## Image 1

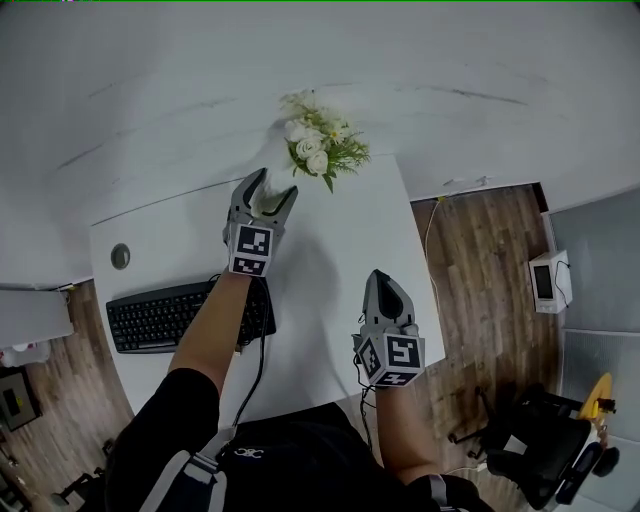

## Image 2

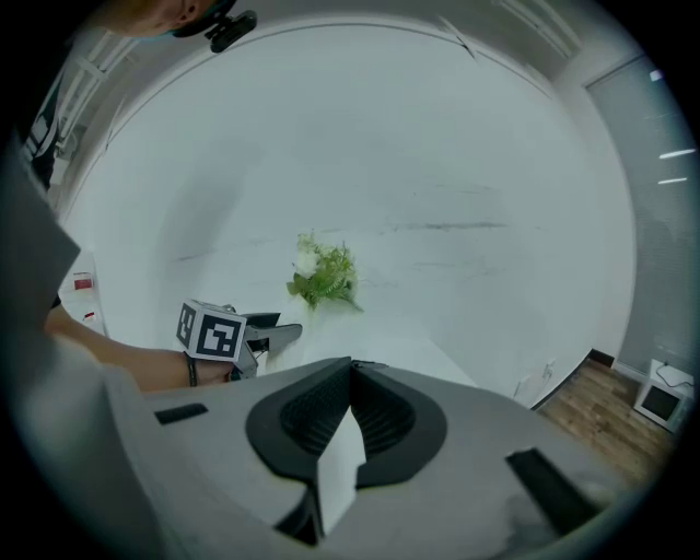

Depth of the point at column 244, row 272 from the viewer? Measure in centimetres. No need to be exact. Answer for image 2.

38

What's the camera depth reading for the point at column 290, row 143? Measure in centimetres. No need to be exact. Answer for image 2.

36

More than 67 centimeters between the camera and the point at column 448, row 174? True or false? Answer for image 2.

False.

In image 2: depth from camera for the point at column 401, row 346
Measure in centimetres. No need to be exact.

42

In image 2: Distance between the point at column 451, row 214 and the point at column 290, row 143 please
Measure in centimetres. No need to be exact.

48

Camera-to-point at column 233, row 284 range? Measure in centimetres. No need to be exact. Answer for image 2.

38

